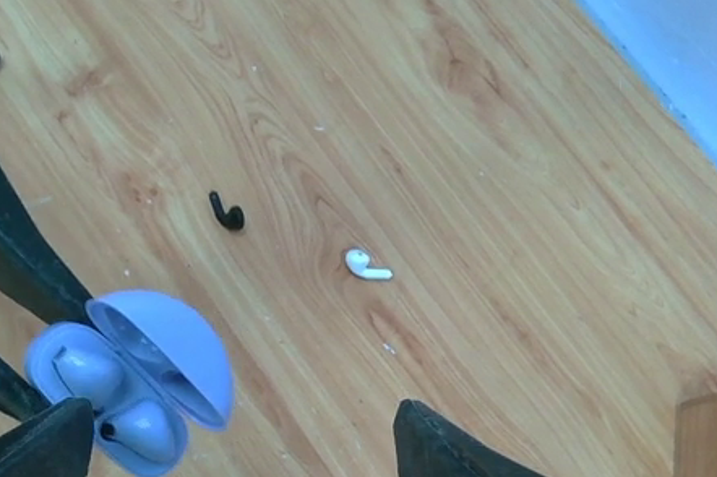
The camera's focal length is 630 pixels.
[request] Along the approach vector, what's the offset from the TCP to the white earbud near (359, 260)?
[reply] ~8.6 in
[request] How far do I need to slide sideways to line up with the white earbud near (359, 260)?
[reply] right: 2.5 in
